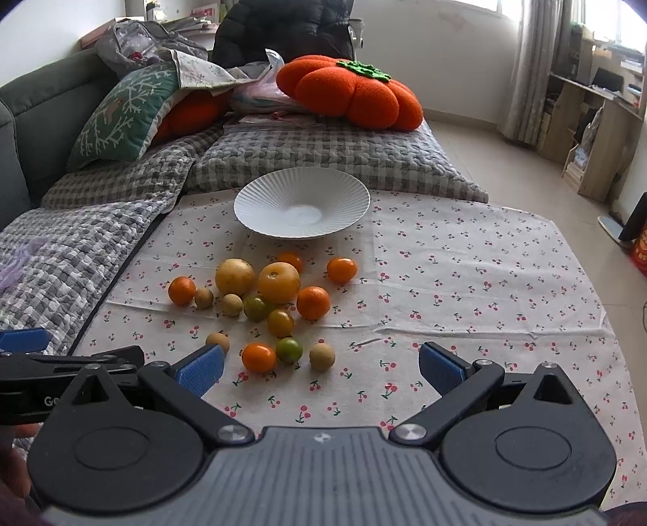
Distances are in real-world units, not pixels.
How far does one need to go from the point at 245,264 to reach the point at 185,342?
0.12 m

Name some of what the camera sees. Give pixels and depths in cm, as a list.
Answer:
- cherry-print cloth [465,283]: 38.2 cm
- ribbed white ceramic bowl [263,190]: 49.7 cm

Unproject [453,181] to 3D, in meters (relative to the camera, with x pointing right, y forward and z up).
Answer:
(0.255, 0.523, 0.181)

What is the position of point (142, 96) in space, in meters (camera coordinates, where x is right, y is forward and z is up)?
(-0.409, 0.505, 0.408)

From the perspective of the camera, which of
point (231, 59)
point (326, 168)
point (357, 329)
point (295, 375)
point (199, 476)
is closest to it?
point (199, 476)

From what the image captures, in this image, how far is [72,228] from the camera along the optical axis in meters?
0.39

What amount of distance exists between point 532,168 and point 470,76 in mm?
900

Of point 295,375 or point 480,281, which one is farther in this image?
point 480,281

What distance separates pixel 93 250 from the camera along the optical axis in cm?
37.3

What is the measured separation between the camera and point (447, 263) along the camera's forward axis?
1.353ft

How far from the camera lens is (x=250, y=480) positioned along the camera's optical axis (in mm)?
43

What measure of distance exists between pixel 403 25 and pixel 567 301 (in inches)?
91.46

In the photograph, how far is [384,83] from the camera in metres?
0.59

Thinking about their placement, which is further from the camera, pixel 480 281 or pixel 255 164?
pixel 255 164

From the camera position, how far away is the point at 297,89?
0.56 m

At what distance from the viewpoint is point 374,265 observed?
402 millimetres

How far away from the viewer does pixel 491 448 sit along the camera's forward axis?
46mm

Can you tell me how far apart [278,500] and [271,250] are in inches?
16.03
